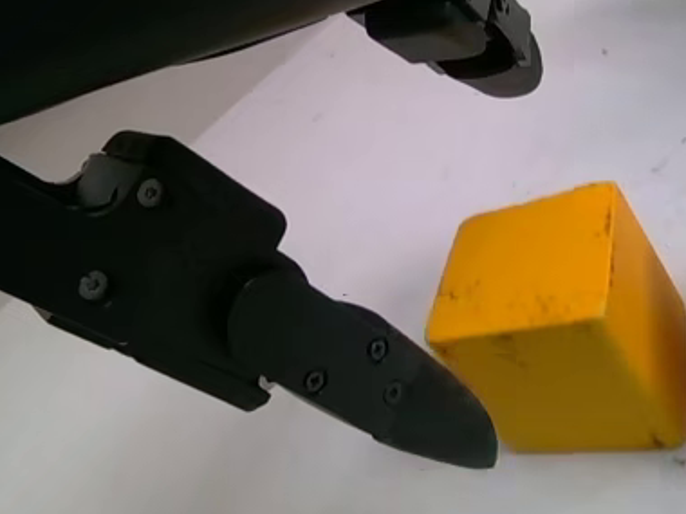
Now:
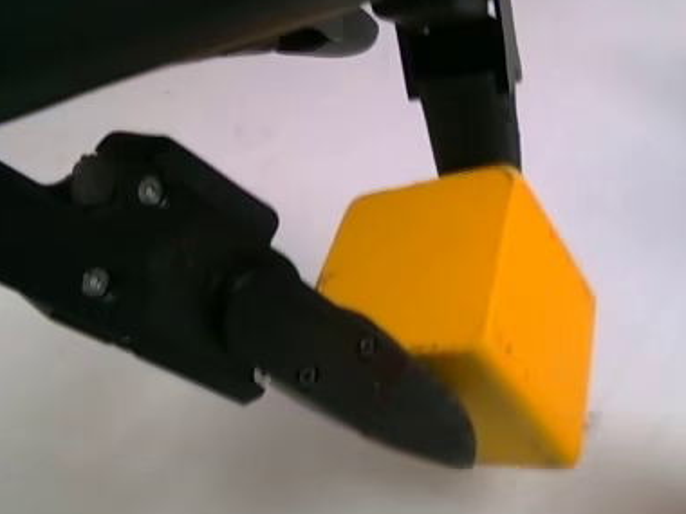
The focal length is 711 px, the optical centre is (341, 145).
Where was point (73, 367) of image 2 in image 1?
[137, 466]
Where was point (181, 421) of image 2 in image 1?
[255, 460]
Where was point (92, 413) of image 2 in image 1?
[171, 495]
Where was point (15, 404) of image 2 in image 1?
out of view
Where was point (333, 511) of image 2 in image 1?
[422, 465]
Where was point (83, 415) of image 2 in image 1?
[163, 500]
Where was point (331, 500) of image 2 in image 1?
[417, 457]
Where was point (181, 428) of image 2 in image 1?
[258, 466]
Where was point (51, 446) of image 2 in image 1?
out of view
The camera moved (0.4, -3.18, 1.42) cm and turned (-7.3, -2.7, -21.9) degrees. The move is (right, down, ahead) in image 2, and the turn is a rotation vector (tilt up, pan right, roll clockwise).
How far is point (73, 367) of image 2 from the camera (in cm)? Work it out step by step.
Match in image 1: (137, 466)
Lens distortion: small
Without the rotation = (137, 466) rotated by (7.3, 2.7, 21.9) degrees = (97, 275)
Disparity in y = 275 - 367 = -92 px
Pixels from centre = 275 - 145 = 130 px
Depth = (focal length × move down - pixels from centre × move ahead) / disparity = (711 × (-3.18) - 130 × 1.42) / (-92) = (-2260.98 - 184.6) / (-92) = -2445.58 / (-92) = 26.6 cm
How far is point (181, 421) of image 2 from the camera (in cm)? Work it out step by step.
Match in image 1: (255, 460)
Lens distortion: small
Without the rotation = (255, 460) rotated by (7.3, 2.7, 21.9) degrees = (202, 312)
Disparity in y = 312 - 421 = -109 px
Pixels from centre = 312 - 145 = 167 px
Depth = (focal length × move down - pixels from centre × move ahead) / disparity = (711 × (-3.18) - 167 × 1.42) / (-109) = (-2260.98 - 237.14) / (-109) = -2498.12 / (-109) = 22.9 cm
